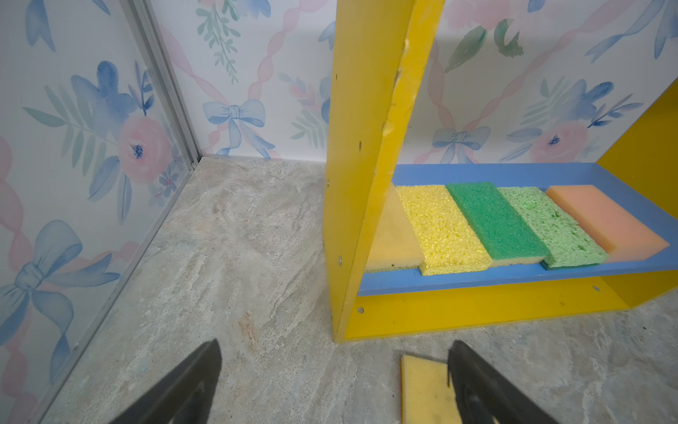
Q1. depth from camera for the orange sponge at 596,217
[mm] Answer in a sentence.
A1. It's about 290 mm away.

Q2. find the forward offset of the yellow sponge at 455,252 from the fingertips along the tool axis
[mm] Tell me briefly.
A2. 149 mm more.

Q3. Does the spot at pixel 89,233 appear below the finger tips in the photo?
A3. No.

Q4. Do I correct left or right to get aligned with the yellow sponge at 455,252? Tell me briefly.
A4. Confirmed: right.

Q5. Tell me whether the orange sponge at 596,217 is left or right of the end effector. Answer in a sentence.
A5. For the orange sponge at 596,217, it's right.

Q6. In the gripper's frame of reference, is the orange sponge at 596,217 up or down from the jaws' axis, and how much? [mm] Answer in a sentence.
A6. The gripper's vertical error to the orange sponge at 596,217, expressed in its own frame, is 41 mm down.

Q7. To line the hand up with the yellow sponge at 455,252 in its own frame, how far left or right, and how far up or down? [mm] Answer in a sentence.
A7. Move 134 mm to the right and 57 mm down.

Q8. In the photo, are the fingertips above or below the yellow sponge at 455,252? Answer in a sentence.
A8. The fingertips appear below the yellow sponge at 455,252 in the photo.

